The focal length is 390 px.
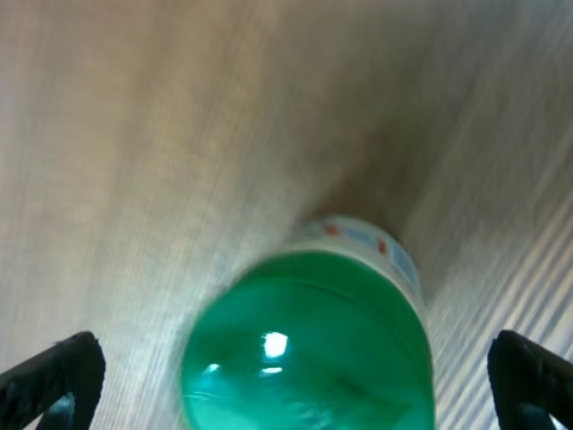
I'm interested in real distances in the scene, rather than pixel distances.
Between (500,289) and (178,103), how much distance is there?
0.554ft

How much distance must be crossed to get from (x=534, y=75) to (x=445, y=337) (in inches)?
4.43

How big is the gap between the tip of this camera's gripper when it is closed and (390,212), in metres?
0.091

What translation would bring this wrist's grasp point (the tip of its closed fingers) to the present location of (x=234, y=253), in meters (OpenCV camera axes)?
(-0.028, -0.015, 0.097)

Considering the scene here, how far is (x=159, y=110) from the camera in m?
0.194

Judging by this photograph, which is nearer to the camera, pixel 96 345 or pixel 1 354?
pixel 96 345

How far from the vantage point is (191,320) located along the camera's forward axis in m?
0.205

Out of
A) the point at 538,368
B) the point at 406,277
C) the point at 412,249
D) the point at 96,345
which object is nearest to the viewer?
the point at 538,368

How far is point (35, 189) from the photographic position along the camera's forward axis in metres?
0.224

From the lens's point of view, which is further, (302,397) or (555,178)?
(555,178)

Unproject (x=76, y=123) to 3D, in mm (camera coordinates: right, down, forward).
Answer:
(-112, -49, 209)

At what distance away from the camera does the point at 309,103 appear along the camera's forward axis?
171 mm

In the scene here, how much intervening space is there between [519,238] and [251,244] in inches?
4.62

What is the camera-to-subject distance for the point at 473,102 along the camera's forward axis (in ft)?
0.498

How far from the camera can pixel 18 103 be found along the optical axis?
0.717 ft

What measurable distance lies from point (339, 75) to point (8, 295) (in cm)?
23.6

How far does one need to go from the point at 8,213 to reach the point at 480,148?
25.6 cm

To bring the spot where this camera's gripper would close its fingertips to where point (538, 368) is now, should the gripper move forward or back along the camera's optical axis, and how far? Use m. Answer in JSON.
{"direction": "back", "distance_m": 0.020}

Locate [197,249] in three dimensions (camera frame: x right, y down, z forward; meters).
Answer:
(-0.045, 0.017, 0.198)

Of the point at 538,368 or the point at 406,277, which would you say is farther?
the point at 406,277

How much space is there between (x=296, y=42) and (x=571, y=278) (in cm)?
15.0

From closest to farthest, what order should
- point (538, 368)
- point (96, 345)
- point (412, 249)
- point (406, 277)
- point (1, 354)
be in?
point (538, 368)
point (96, 345)
point (406, 277)
point (412, 249)
point (1, 354)

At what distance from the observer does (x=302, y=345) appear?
0.090 metres

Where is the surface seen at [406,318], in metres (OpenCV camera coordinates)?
(0.032, 0.028, 0.102)

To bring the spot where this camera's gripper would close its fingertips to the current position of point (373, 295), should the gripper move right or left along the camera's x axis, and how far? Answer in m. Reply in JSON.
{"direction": "right", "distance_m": 0.020}

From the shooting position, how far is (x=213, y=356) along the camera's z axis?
3.74 inches

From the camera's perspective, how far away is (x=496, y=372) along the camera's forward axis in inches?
3.60
